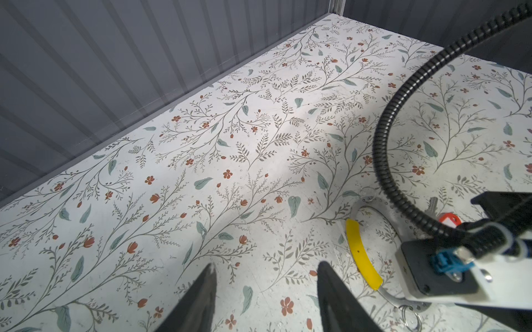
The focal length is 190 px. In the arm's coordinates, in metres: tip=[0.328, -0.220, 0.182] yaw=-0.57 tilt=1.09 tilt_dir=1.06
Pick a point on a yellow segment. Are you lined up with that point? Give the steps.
Yellow segment: pixel (364, 265)
Going straight down, the gripper lands at: (280, 294)
Error right in the picture ≈ 0.109 m
Error up in the picture ≈ 0.027 m
Picture right, in the arm's axes = (cos(yaw), sin(yaw)) = (cos(-0.57), sin(-0.57)) = (0.842, -0.540)
Picture up, in the arm's axes = (-sin(yaw), cos(yaw)) = (0.540, 0.842)
Move = error right · picture right + error up · picture up = 0.109 · (0.842, -0.540) + 0.027 · (0.540, 0.842) = (0.106, -0.036) m
New position = tip + move = (0.328, -0.220) + (0.106, -0.036) = (0.434, -0.256) m
Length of the move = √(0.106² + (-0.036)²) = 0.112 m
Lined up (within 0.02 m)? 0.112 ≥ 0.02, so no
